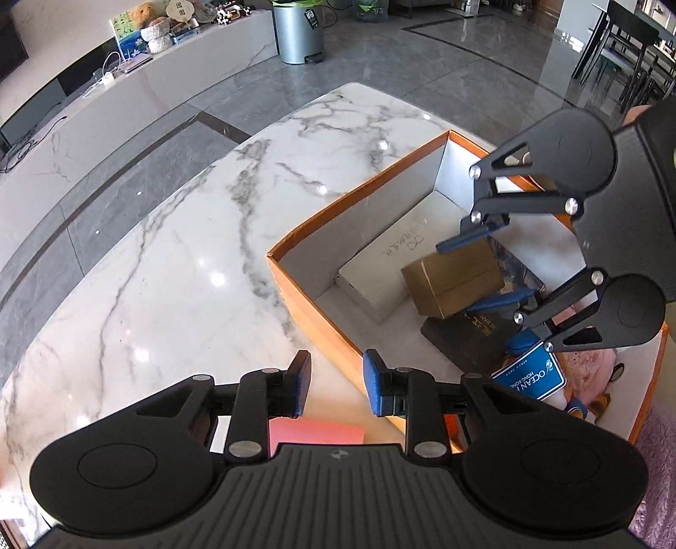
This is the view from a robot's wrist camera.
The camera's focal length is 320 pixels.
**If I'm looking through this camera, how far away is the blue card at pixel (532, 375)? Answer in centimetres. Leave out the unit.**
19.0

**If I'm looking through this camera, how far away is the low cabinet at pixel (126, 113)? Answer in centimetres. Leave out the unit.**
104.0

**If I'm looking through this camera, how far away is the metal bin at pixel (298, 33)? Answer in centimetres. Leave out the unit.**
120.2

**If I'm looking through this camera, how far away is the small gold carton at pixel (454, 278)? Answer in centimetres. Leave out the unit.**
20.5

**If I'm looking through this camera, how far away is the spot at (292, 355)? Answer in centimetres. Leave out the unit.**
28.8

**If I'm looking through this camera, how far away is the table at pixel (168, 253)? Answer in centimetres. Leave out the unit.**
34.5

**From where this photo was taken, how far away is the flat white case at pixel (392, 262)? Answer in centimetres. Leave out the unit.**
29.1

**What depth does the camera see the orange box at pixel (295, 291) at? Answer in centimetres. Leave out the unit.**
19.2

